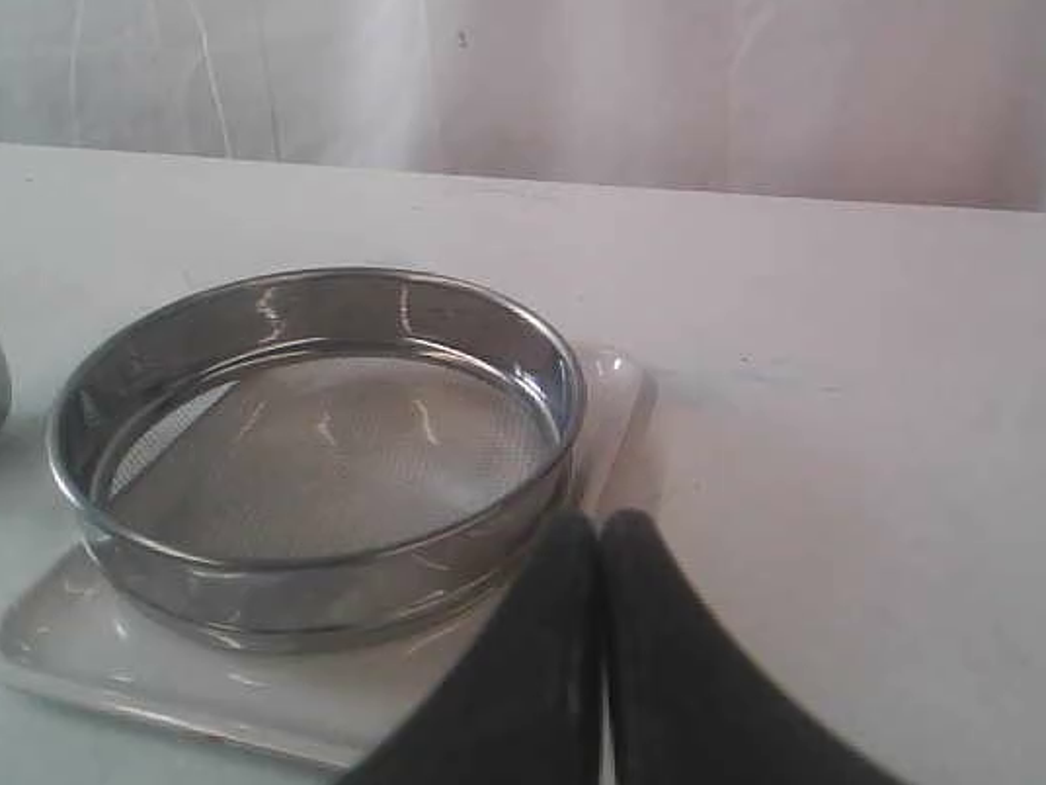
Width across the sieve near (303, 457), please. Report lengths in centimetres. 18.4 cm.
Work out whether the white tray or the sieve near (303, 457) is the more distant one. The sieve.
